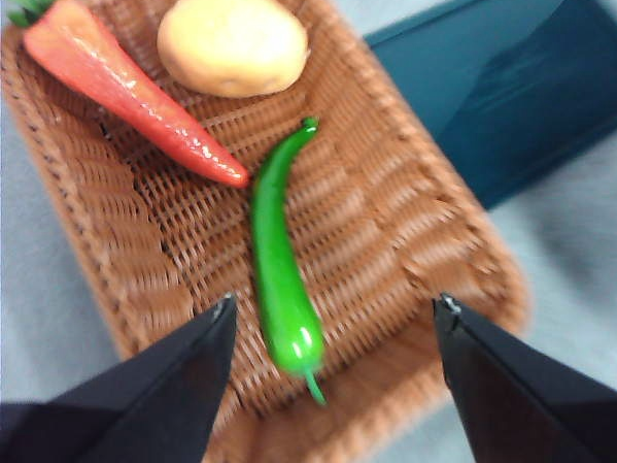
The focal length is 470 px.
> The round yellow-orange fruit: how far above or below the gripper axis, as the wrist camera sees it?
7.2 cm up
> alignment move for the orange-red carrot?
11.5 cm to the left, 4.8 cm up
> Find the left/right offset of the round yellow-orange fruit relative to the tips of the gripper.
6.0 cm to the left
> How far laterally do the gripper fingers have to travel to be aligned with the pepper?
3.2 cm to the left
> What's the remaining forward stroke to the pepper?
approximately 12.2 cm
